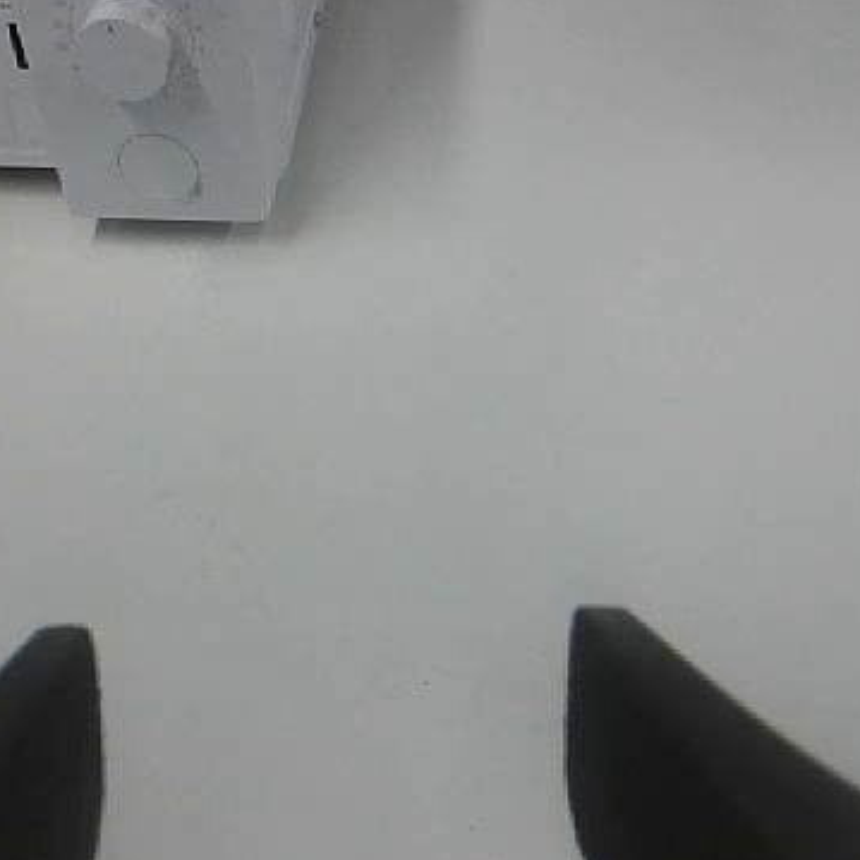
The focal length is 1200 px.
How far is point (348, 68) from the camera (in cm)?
62.0
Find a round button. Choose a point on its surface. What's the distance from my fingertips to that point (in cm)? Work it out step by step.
Where the fingertips would meet: at (367, 793), depth ~ 11.6 cm
Round button: at (159, 168), depth ~ 49.7 cm
Ahead = object depth - fingertip depth = 49.7 - 11.6 = 38.1 cm
Right of the fingertips ~ -7.0 cm
Down from the fingertips ~ -13.0 cm
Distance = sqrt(ahead**2 + right**2 + down**2) = sqrt(38.1**2 + (-7.0)**2 + (-13.0)**2) = 40.9 cm
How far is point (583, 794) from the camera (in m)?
0.12
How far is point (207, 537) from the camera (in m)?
0.43
